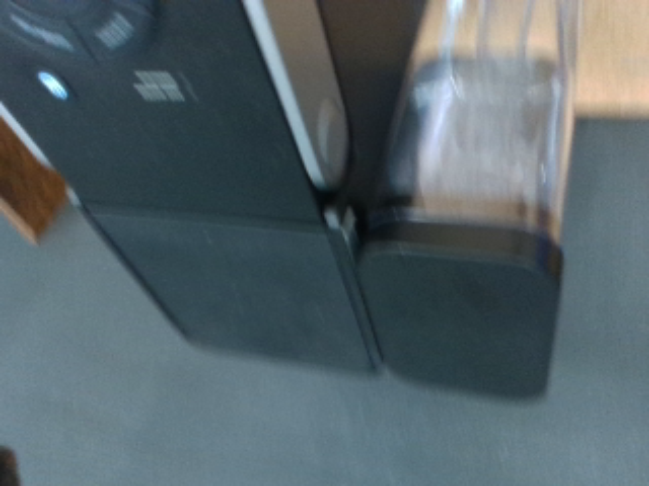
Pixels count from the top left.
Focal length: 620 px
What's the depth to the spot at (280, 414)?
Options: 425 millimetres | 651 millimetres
425 millimetres
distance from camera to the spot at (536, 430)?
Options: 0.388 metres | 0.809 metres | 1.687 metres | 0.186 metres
0.388 metres
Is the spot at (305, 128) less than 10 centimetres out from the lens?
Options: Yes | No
No
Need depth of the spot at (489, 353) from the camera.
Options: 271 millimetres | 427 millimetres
271 millimetres
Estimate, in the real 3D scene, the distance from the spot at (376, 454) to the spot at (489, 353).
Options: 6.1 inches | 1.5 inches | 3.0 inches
6.1 inches
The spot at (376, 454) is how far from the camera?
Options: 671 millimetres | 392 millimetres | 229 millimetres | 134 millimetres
392 millimetres
